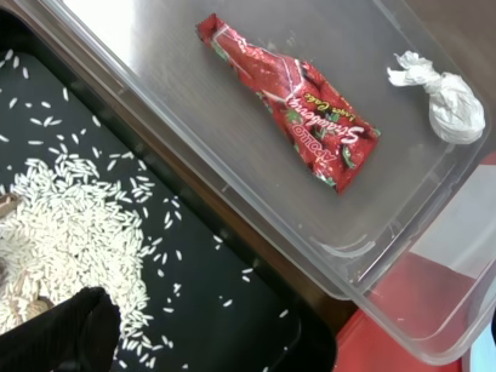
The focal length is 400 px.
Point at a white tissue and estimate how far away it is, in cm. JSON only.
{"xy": [457, 121], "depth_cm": 26.9}
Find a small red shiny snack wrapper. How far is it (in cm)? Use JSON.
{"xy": [334, 137], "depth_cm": 26.0}
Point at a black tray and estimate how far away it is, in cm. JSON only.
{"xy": [234, 339], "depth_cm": 24.8}
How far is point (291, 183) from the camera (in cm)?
26.2
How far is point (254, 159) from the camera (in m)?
0.255
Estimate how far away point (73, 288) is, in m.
0.220
